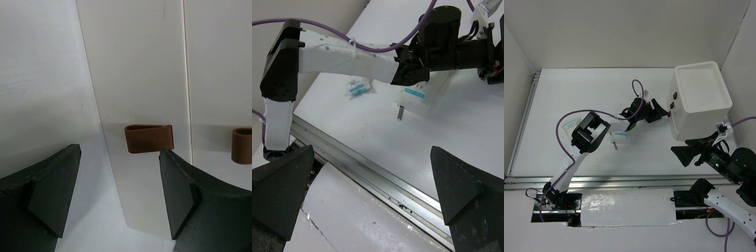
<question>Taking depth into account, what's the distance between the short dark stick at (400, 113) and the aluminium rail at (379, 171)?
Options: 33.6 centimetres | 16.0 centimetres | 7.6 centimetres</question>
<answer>16.0 centimetres</answer>
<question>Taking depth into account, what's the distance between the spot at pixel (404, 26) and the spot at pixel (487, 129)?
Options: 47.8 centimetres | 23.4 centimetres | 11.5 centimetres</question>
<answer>47.8 centimetres</answer>
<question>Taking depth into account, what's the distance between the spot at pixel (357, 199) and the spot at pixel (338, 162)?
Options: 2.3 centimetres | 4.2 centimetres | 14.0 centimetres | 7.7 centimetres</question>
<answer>14.0 centimetres</answer>
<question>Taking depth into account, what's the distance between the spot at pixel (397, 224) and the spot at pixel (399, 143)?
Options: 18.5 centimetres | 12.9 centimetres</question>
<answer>18.5 centimetres</answer>
